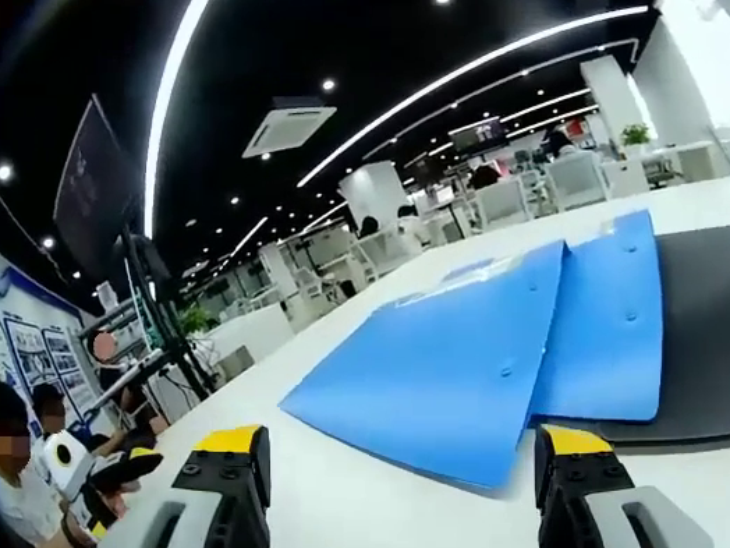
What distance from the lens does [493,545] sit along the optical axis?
0.084 meters

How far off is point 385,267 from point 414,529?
9.168 feet

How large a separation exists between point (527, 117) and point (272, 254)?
5.579 m

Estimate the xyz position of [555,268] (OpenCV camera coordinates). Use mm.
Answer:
(165, -8, 220)

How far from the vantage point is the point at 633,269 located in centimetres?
16.4

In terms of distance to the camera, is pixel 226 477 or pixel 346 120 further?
pixel 346 120

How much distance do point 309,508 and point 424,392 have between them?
129 mm

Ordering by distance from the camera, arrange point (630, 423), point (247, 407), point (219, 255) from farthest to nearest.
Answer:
1. point (219, 255)
2. point (247, 407)
3. point (630, 423)

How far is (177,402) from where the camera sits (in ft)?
3.825

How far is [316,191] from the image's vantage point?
17.100 ft

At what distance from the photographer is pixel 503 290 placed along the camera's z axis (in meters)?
0.255

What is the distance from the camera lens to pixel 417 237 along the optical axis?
2902mm

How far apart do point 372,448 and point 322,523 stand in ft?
0.233

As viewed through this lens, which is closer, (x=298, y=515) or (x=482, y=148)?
(x=298, y=515)

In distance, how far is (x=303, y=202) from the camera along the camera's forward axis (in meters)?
5.244

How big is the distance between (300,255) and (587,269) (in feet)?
17.238

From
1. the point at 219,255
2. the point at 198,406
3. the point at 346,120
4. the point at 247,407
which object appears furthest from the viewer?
the point at 219,255

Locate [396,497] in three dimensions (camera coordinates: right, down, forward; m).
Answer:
(0.015, 0.138, 0.145)

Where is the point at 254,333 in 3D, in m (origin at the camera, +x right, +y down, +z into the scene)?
(-0.793, 0.406, 1.961)

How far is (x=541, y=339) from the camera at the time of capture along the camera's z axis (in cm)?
17.2

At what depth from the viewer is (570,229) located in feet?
1.736

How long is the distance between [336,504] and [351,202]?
519.3 centimetres
